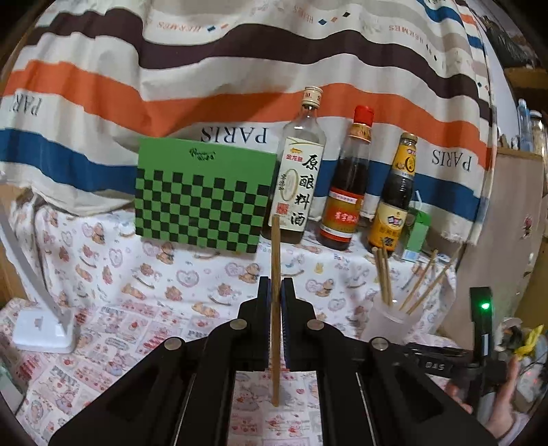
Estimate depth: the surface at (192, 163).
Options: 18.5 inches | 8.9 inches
8.9 inches
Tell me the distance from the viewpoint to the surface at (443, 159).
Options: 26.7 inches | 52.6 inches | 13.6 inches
13.6 inches
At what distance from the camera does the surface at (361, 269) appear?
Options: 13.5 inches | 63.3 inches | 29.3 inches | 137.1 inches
13.5 inches
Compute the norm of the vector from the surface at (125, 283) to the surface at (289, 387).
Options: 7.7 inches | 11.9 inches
11.9 inches
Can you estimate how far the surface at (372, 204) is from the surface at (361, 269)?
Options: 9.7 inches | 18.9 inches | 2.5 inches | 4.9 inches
4.9 inches
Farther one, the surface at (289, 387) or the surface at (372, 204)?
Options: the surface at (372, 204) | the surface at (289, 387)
the surface at (372, 204)
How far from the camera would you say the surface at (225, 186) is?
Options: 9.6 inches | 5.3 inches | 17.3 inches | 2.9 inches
9.6 inches
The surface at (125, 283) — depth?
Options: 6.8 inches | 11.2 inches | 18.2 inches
11.2 inches
